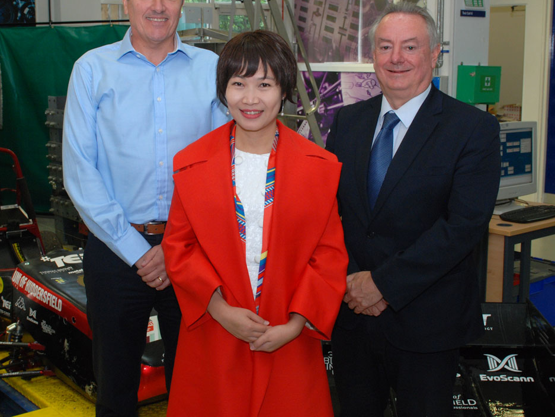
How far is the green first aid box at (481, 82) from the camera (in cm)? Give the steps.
Opposite edges: (456, 84), (500, 84)
Real size ~ 32.6 cm
Size in pixels = 500 - 456 = 44 px
Focal length ~ 640 px
Distance = focal length * real size / size in pixels = 640 * 32.6 / 44 = 474.2 cm
